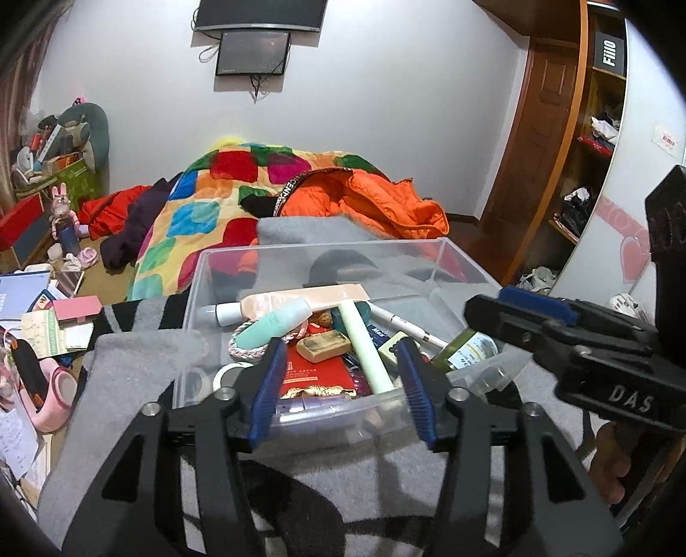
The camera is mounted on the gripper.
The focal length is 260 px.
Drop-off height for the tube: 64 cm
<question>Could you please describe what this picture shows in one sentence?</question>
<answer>A black gripper is in front of a clear plastic bin holding tubes and other small items, in a cluttered bedroom with a colourful patchwork quilt and an orange jacket behind it.</answer>
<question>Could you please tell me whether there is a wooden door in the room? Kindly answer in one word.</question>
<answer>Yes</answer>
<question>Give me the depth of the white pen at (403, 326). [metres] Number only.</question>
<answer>0.249</answer>
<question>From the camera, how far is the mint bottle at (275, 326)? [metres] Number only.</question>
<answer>0.210</answer>
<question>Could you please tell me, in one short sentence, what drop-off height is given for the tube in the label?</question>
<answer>The given drop-off height is 64 cm.</answer>
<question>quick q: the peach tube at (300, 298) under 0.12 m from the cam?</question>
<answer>no</answer>
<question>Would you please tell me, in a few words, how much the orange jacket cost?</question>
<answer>Sorry, I can't tell its price.</answer>
